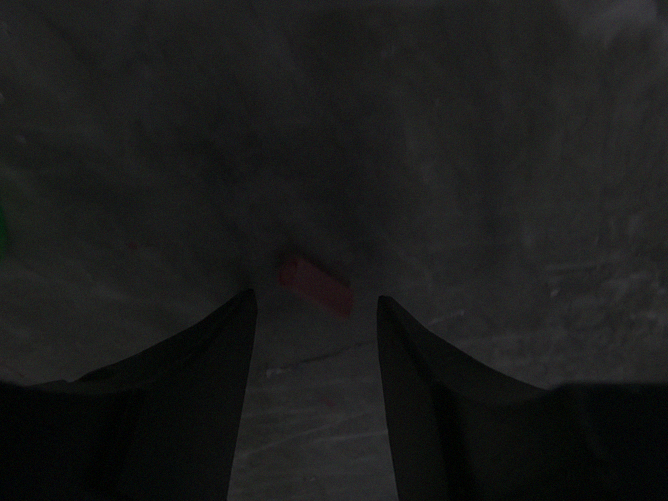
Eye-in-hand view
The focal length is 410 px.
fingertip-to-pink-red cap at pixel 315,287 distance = 0.3 inches
